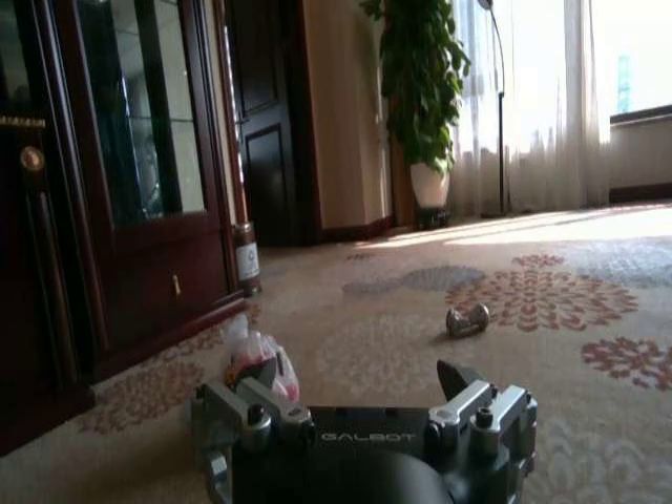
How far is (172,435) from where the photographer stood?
27.83 inches

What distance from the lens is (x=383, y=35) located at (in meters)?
2.73

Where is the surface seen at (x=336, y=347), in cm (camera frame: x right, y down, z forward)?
(-0.9, 20.1, 99.4)

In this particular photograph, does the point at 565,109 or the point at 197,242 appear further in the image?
the point at 565,109

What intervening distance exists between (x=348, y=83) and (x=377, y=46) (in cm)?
54.5

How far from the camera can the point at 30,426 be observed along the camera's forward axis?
0.79 meters

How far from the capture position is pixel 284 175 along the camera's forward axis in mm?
2910

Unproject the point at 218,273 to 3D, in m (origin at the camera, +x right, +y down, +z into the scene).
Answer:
(-0.492, 0.056, 1.391)

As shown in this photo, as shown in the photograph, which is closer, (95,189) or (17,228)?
(17,228)

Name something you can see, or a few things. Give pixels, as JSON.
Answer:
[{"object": "white-pink bag", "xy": [255, 357]}]

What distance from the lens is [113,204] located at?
1093 mm

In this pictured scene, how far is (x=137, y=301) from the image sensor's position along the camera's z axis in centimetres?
112.7

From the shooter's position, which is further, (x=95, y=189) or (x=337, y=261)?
(x=337, y=261)

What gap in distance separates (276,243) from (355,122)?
42.01 inches

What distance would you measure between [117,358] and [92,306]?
140 millimetres

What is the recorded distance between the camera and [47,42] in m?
0.93

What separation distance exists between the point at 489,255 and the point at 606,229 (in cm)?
73.2

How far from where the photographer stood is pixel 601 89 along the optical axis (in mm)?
2636
